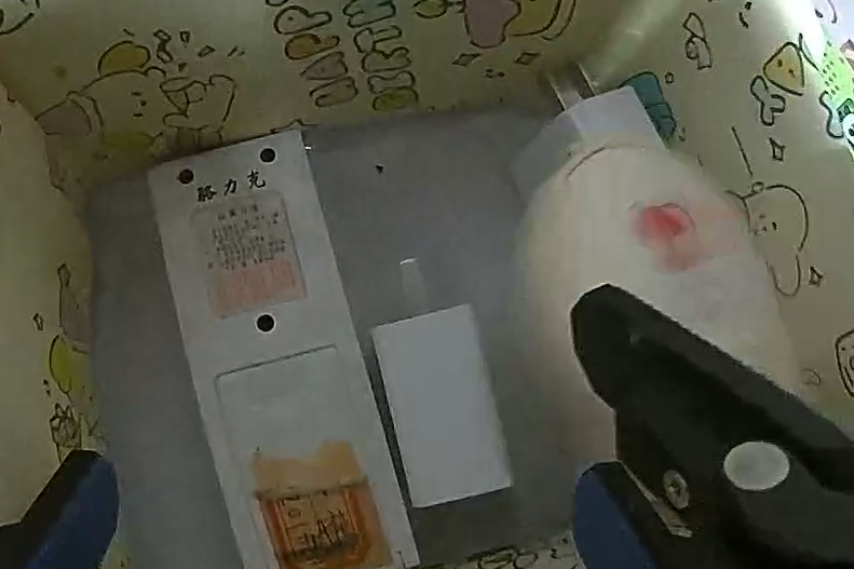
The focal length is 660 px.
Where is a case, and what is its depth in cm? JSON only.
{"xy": [646, 240], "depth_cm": 13.5}
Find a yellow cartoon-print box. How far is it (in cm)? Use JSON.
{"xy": [420, 44], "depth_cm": 15.7}
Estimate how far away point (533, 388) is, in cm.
19.3
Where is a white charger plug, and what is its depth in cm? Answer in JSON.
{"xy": [443, 412], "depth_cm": 15.5}
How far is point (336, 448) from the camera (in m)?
0.161
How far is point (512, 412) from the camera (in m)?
0.192
